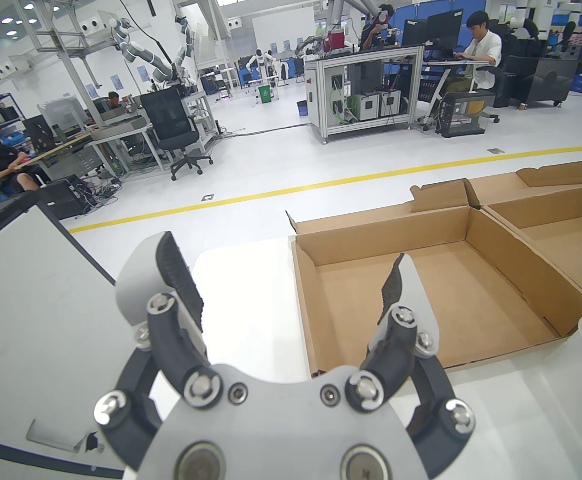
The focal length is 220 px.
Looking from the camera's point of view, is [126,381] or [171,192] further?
[171,192]

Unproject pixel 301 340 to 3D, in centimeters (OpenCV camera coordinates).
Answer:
(2.6, 14.0, 31.3)

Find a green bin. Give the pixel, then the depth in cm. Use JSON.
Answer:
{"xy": [264, 94], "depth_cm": 563.7}

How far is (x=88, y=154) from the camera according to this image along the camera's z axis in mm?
3256

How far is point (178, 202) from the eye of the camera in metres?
2.48

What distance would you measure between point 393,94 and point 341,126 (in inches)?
30.22

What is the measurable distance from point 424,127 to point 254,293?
349.1 centimetres

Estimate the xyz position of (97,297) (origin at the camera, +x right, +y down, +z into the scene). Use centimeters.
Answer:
(-44.6, 12.9, 49.9)

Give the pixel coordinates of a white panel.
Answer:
[44,296]

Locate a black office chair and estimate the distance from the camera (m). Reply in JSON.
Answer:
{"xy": [174, 122], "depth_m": 2.863}

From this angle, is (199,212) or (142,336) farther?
(199,212)

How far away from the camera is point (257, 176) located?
2596mm

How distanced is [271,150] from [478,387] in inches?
131.54

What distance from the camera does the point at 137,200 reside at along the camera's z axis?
9.048 feet

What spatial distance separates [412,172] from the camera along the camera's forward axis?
81.29 inches

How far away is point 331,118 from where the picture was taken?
2992mm

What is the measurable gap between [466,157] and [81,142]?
518.0cm

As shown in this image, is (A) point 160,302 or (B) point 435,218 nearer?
(A) point 160,302

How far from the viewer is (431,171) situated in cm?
203.2

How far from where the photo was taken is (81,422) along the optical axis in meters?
0.39
